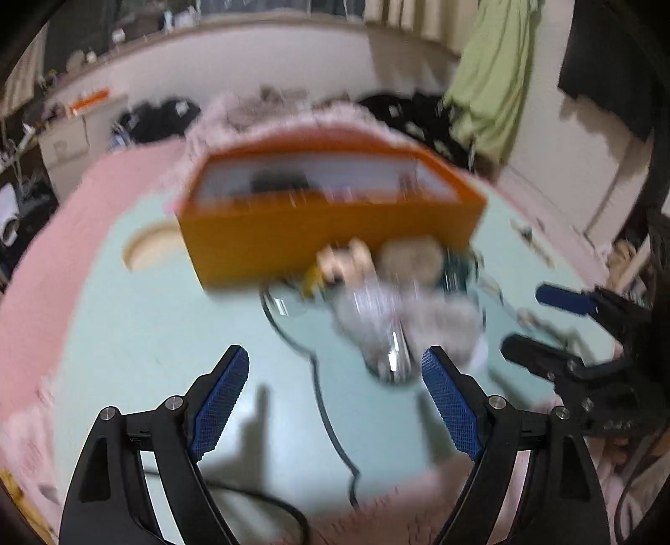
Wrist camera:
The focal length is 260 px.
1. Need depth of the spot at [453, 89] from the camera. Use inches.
31.6
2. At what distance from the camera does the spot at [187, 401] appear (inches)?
2.7
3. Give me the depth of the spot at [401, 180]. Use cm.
25.7
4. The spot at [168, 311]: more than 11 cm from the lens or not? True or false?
True.
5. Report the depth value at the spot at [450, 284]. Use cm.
18.5
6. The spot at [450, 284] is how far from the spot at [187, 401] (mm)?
185
